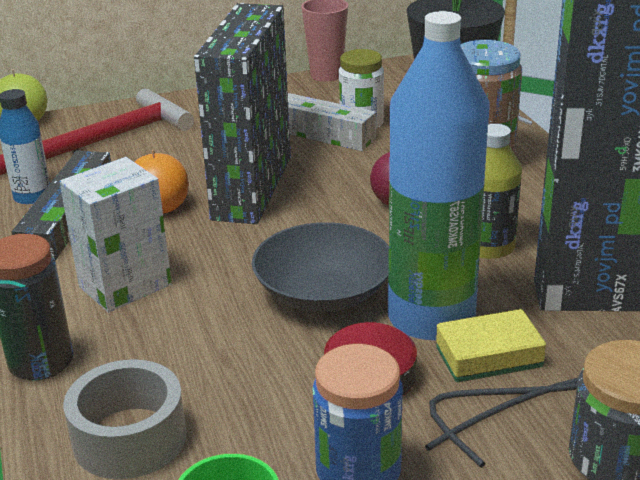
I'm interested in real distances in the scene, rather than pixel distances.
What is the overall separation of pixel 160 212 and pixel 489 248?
0.355 m

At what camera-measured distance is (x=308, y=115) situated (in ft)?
4.443

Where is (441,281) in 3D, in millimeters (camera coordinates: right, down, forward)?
(114, 39, 958)

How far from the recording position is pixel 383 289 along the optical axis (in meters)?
1.071

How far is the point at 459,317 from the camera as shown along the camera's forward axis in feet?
3.242

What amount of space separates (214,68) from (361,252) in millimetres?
252

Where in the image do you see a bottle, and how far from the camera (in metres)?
(22, 148), 1.206 metres

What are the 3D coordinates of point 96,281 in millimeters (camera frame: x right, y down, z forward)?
(-228, 42, 1041)

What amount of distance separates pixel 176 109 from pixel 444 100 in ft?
2.025

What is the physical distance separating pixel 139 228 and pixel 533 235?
44.1cm

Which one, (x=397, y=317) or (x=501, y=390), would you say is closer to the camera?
(x=501, y=390)

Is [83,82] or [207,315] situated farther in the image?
[83,82]

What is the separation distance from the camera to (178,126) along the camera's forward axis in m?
1.395

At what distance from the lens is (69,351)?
0.967 metres

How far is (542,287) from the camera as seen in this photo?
101.7cm

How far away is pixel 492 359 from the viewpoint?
3.065 feet

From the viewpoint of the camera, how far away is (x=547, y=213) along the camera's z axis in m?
0.988

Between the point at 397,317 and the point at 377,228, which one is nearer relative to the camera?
the point at 397,317
